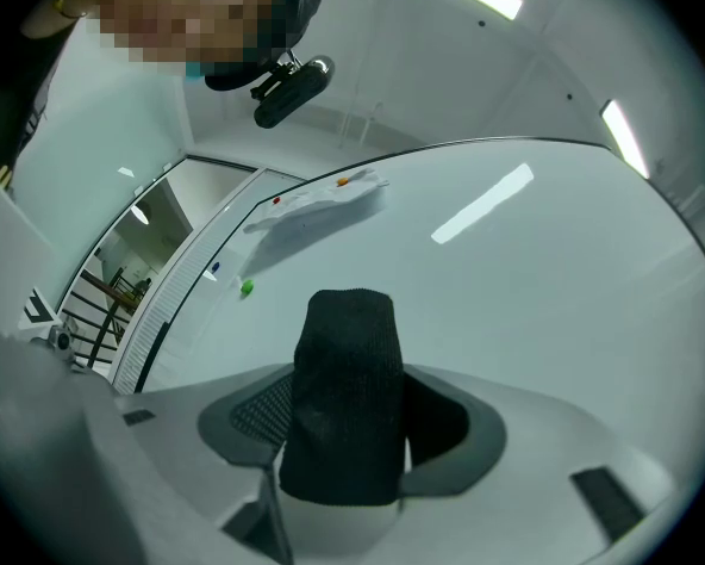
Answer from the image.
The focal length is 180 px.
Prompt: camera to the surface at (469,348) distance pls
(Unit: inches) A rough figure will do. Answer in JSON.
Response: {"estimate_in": 5}

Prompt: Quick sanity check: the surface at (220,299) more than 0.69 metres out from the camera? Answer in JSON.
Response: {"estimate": false}

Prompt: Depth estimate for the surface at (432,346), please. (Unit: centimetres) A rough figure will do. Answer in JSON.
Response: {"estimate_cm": 13}

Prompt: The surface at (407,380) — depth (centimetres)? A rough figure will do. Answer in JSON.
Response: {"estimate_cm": 9}

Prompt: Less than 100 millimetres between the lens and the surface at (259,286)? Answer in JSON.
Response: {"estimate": false}

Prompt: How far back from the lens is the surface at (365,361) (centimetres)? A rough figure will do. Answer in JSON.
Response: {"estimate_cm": 9}

